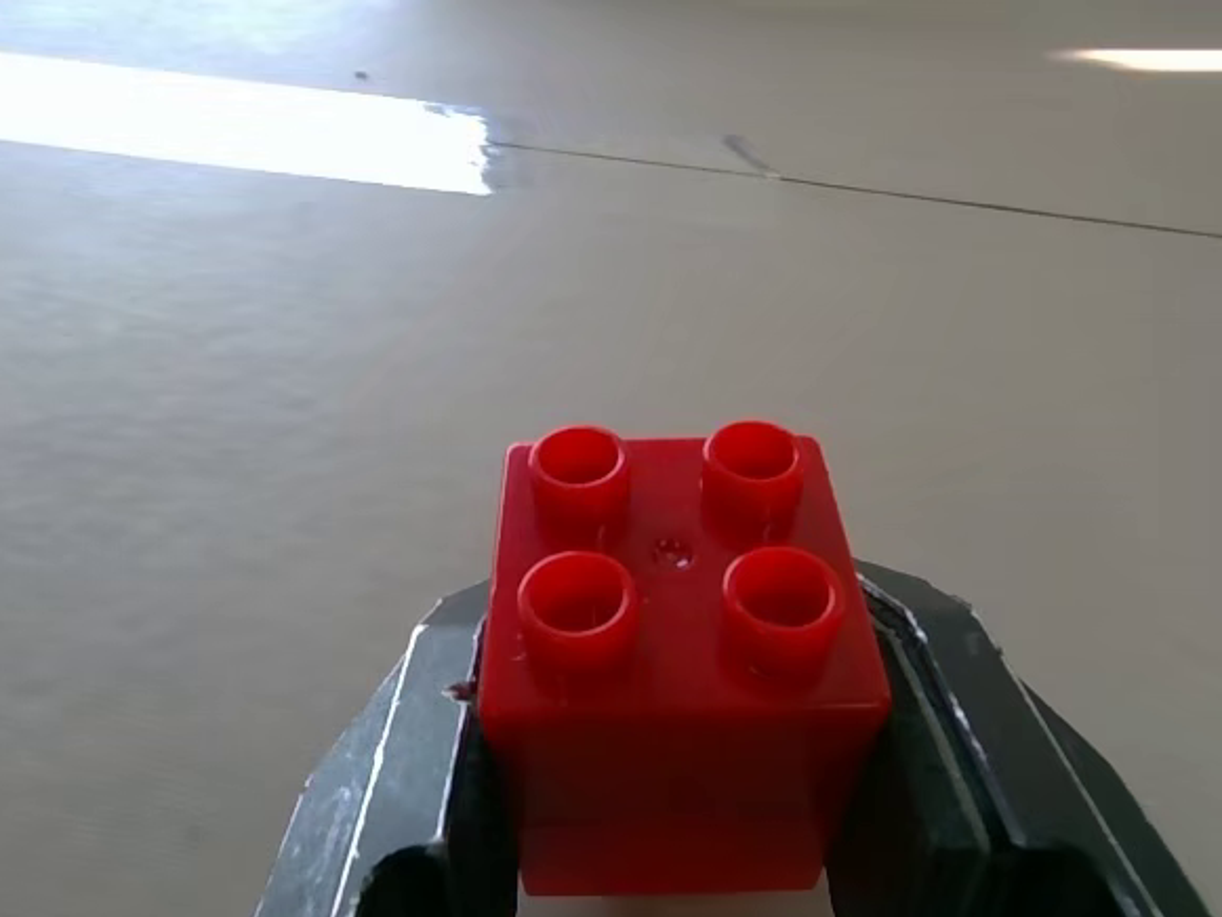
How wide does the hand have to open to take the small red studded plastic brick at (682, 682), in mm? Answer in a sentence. The small red studded plastic brick at (682, 682) measures 32 mm across.
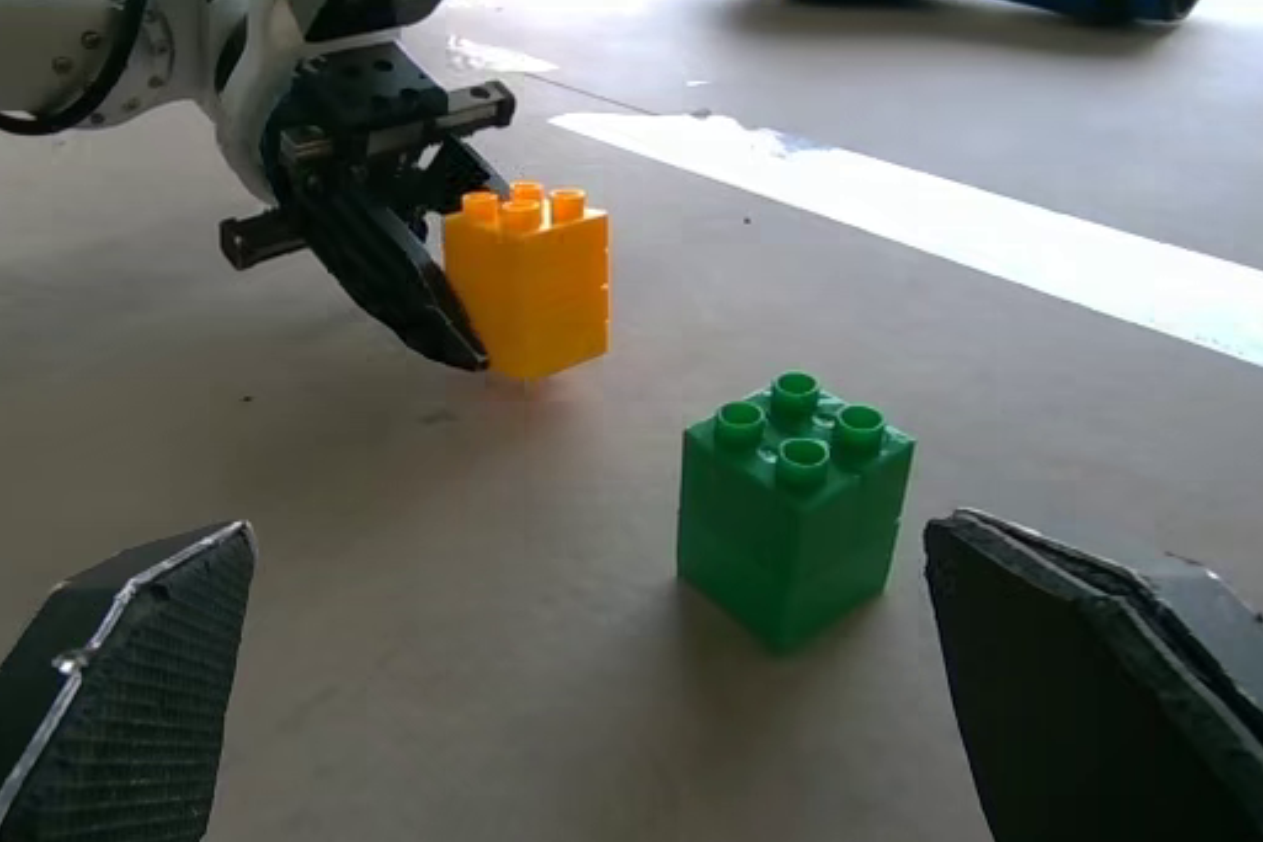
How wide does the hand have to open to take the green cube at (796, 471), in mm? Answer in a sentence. The green cube at (796, 471) measures 42 mm across.
